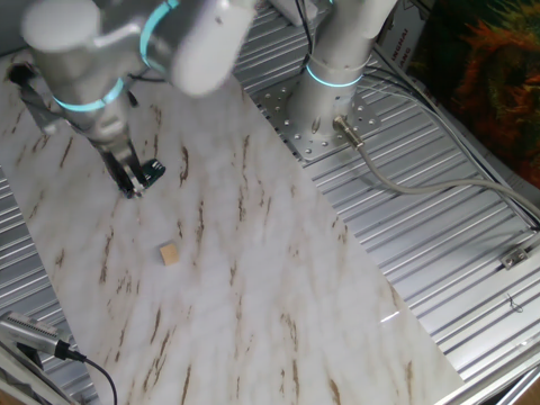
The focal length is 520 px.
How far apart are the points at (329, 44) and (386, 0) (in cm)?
14.1
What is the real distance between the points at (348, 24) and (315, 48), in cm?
10.5
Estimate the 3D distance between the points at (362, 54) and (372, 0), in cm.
15.3
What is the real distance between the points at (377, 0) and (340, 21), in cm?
9.2
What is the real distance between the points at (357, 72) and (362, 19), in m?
0.16
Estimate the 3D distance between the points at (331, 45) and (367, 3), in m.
0.13
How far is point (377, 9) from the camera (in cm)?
90.2
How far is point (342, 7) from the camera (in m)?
0.93
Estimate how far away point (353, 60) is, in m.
1.03
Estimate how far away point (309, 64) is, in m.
1.09
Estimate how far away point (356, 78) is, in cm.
109.1
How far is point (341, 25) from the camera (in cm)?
96.8
